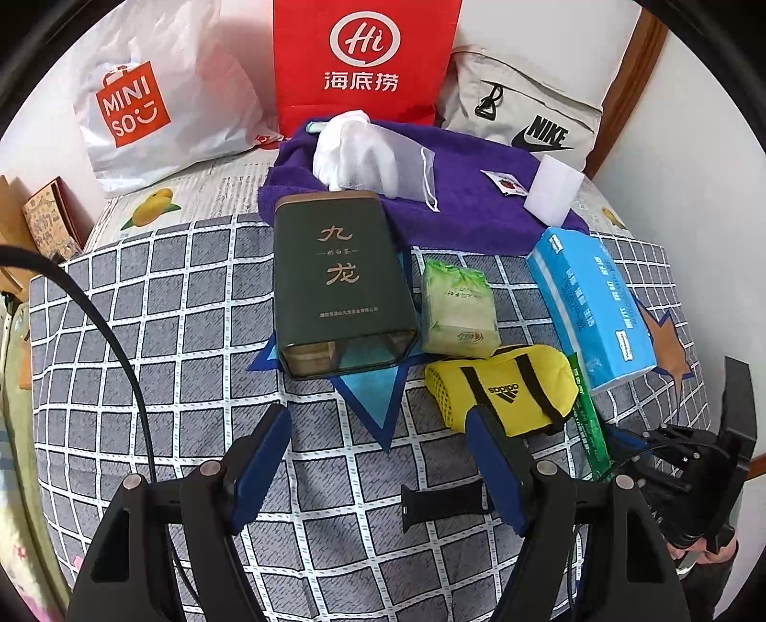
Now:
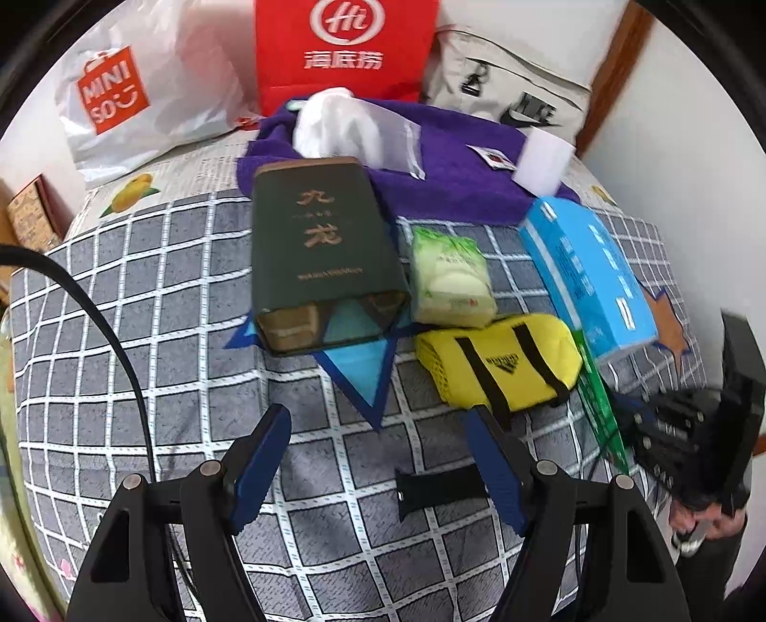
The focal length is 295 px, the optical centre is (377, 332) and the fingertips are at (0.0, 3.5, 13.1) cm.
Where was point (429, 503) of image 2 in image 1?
[430, 517]
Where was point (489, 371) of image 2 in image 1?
[490, 399]
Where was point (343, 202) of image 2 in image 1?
[361, 239]
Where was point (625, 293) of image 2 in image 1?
[624, 324]
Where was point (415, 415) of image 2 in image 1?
[421, 437]
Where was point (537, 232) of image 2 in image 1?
[544, 262]
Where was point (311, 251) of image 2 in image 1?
[331, 290]
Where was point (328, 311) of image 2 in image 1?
[346, 344]
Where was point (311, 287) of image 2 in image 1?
[332, 325]
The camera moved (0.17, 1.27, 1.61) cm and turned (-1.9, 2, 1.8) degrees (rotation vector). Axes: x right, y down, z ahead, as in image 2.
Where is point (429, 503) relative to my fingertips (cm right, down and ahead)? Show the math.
Match in image 1: (430, 517)
Lens distortion: too large to triangulate
Depth ≈ 15.2 cm
Right of the camera ≈ 3.0 cm
Down from the camera ≈ 10.1 cm
From the fingertips = (right, down, depth) − fingertips = (3.0, 10.1, 15.2) − (0.0, 3.5, 13.1) = (3.0, 6.6, 2.1) cm
Between the fingers? no
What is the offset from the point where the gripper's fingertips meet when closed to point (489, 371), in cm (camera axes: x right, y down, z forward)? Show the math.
Match in image 1: (490, 399)
Lens distortion: too large to triangulate
Depth ≈ 16.9 cm
Right of the camera ≈ 6.8 cm
Down from the camera ≈ 2.3 cm
From the fingertips = (right, down, depth) − fingertips = (6.8, 2.3, 16.9) − (0.0, 3.5, 13.1) = (6.8, -1.2, 3.8) cm
Between the fingers? no
